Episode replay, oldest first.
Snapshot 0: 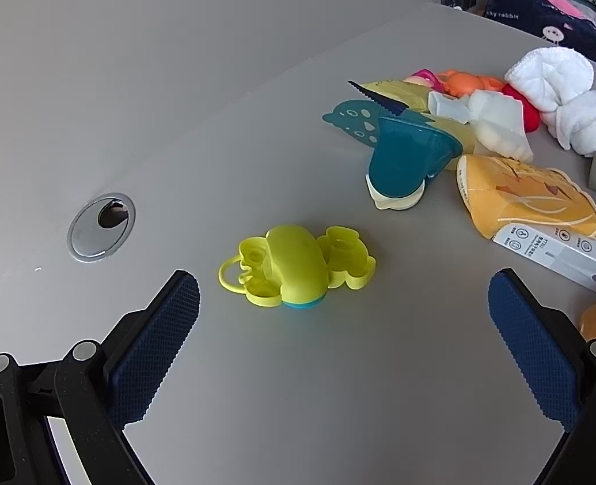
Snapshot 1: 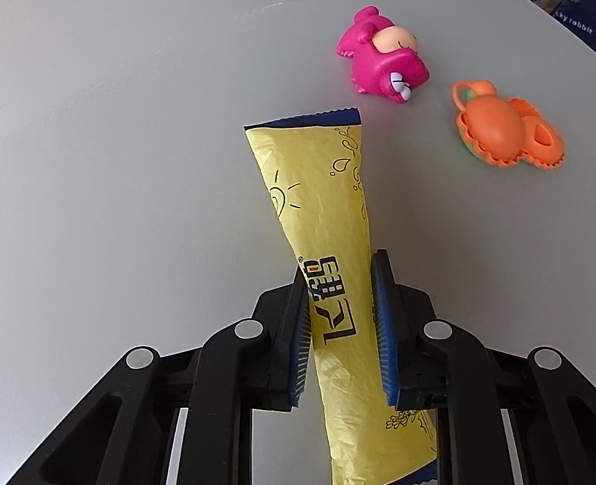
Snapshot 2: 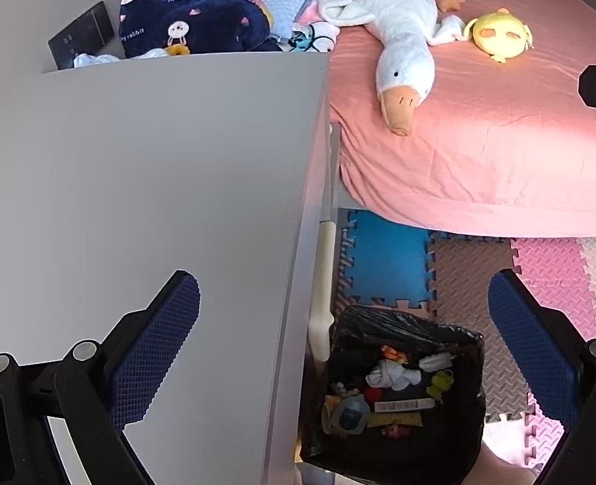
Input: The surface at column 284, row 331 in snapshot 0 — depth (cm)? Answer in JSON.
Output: {"estimate_cm": 18.4}
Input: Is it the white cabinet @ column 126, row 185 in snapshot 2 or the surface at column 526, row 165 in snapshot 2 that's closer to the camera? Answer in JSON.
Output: {"estimate": "white cabinet @ column 126, row 185 in snapshot 2"}
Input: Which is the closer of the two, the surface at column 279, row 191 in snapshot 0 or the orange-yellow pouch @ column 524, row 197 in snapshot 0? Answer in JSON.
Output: {"estimate": "orange-yellow pouch @ column 524, row 197 in snapshot 0"}
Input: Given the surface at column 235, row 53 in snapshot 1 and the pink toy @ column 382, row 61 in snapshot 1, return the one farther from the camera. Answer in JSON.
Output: {"estimate": "surface at column 235, row 53 in snapshot 1"}
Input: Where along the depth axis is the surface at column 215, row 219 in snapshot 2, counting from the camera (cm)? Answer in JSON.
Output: {"estimate_cm": 24.6}
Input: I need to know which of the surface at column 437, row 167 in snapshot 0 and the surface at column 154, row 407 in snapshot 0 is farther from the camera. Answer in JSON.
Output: {"estimate": "surface at column 437, row 167 in snapshot 0"}
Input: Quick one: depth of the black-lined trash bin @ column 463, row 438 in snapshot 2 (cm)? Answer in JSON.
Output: {"estimate_cm": 61.0}
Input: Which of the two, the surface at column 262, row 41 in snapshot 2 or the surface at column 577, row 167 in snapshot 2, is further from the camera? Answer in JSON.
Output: {"estimate": "surface at column 577, row 167 in snapshot 2"}
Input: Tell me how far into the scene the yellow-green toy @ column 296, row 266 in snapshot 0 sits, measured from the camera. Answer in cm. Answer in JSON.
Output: {"estimate_cm": 17.4}
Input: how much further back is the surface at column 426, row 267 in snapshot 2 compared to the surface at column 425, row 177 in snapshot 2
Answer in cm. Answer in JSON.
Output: {"estimate_cm": 17.8}
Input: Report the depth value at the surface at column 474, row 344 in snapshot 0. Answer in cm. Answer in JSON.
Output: {"estimate_cm": 16.5}
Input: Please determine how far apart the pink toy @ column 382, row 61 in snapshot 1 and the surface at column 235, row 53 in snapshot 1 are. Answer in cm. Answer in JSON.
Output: {"estimate_cm": 9.4}
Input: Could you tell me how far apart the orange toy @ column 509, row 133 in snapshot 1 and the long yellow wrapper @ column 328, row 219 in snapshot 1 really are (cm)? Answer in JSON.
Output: {"estimate_cm": 11.4}
